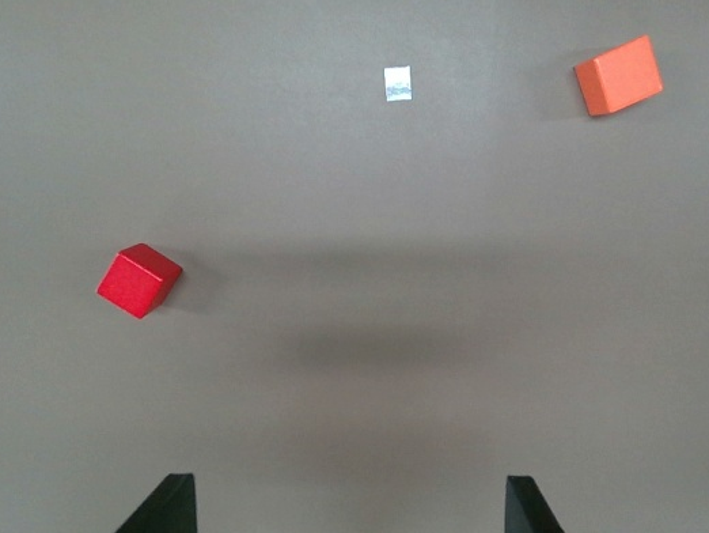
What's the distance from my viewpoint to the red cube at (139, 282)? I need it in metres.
0.50 metres.
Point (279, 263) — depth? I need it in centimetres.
54 centimetres.
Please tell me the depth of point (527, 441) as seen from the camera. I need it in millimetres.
570 millimetres.
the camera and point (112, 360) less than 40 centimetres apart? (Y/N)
N.
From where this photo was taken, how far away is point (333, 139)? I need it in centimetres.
51 centimetres.
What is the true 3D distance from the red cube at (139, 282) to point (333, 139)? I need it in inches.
9 inches.
